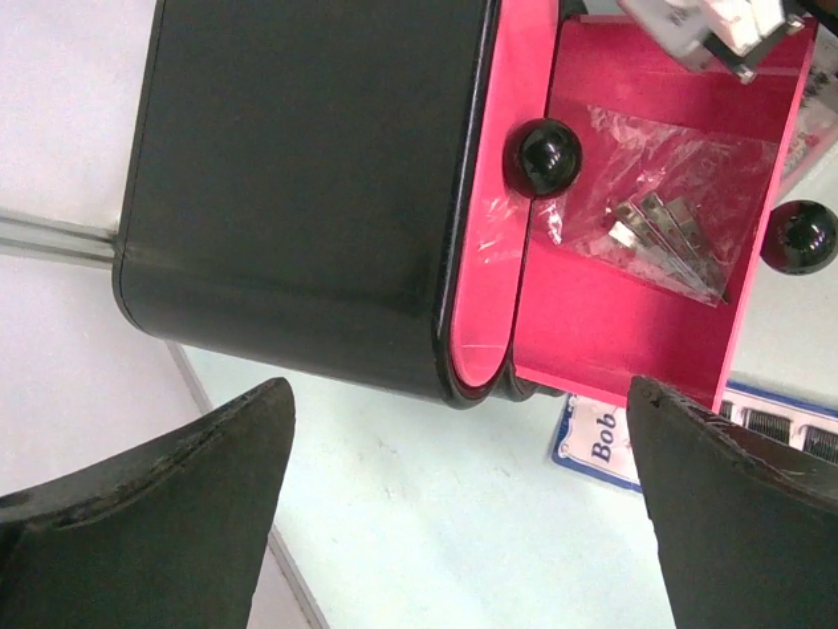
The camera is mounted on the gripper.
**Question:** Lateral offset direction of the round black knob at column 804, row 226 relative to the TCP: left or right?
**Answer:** Right

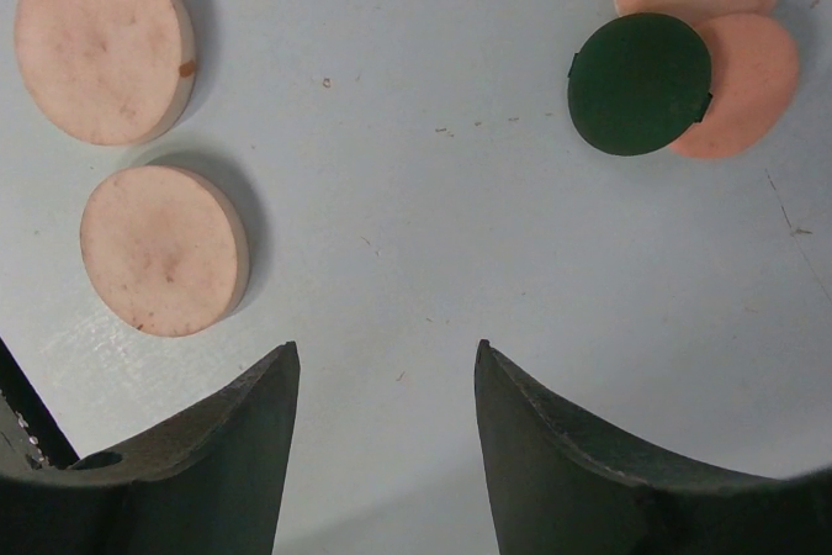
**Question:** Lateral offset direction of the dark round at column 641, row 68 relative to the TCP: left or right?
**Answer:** Right

